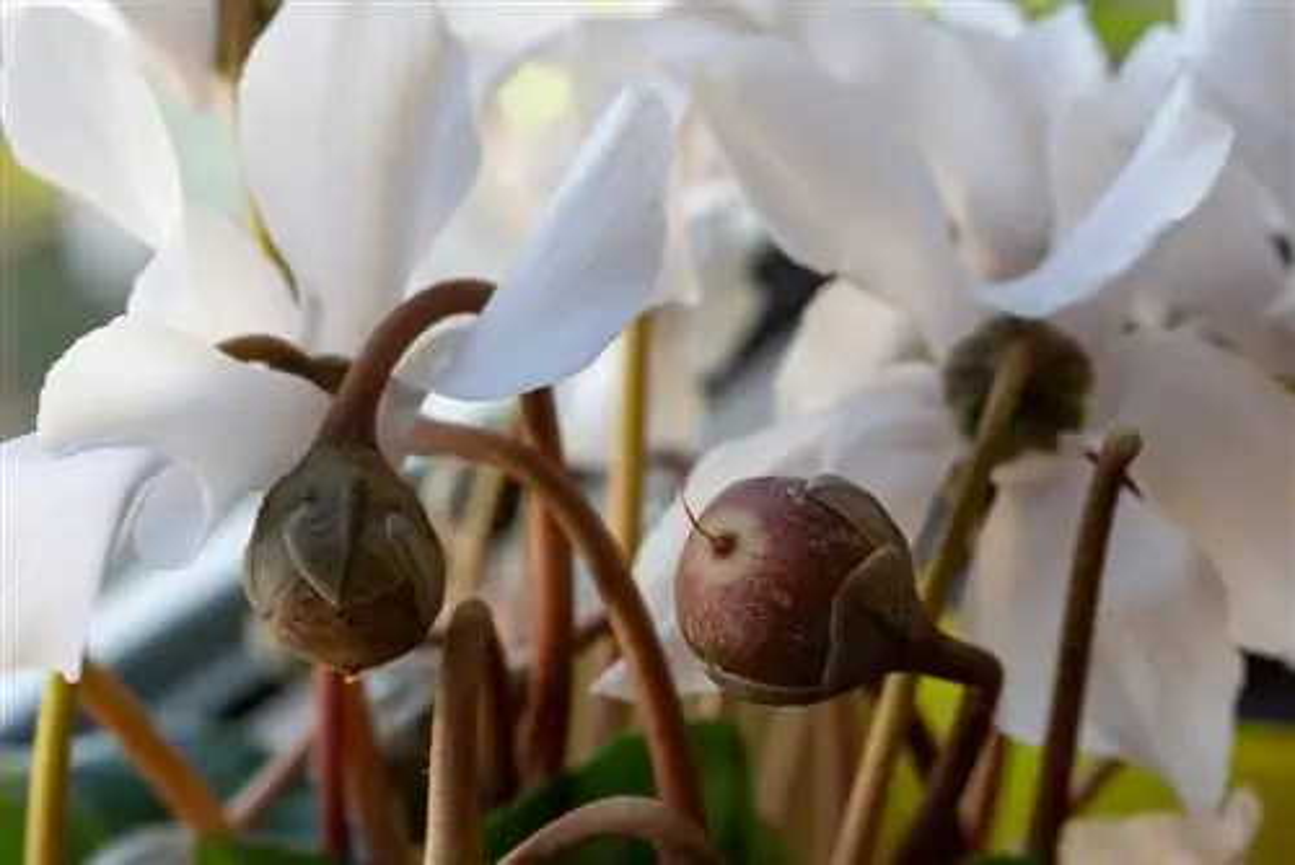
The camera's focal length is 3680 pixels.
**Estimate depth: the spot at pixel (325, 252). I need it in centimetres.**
about 16.4 cm

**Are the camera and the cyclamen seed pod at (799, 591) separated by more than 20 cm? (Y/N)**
N

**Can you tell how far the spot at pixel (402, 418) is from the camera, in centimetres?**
about 15.8 cm

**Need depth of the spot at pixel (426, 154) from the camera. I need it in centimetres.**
about 16.4 cm

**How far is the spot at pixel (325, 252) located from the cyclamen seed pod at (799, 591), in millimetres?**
about 32 mm

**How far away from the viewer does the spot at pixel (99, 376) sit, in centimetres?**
about 15.2 cm

